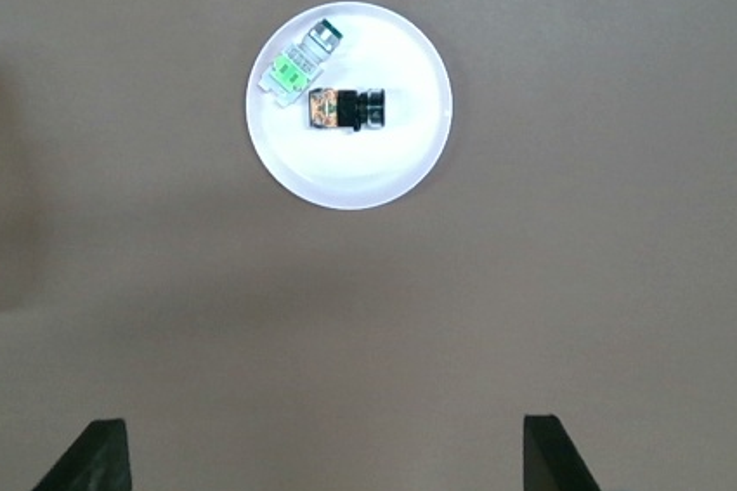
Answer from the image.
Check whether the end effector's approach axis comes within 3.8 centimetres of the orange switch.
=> No.
